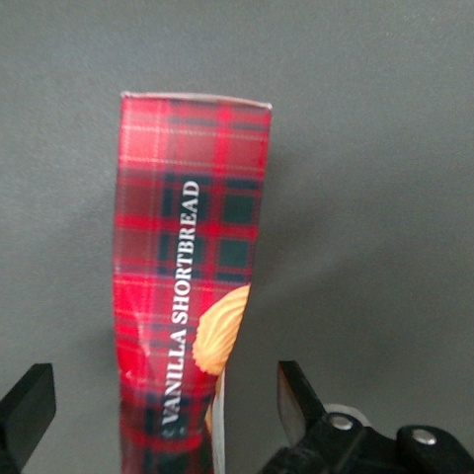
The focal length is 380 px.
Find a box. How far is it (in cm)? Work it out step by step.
Location: (184, 267)
Opposite edges: (112, 282), (235, 289)
Size in pixels = √((235 - 112)² + (289 - 282)²) = 123 px
Physical size ≈ 3.4 cm
Distance = focal length × physical size / size in pixels = 380 × 3.4 / 123 = 10.5 cm
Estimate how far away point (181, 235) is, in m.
0.104
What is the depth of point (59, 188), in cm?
20.2
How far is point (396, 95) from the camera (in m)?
0.192
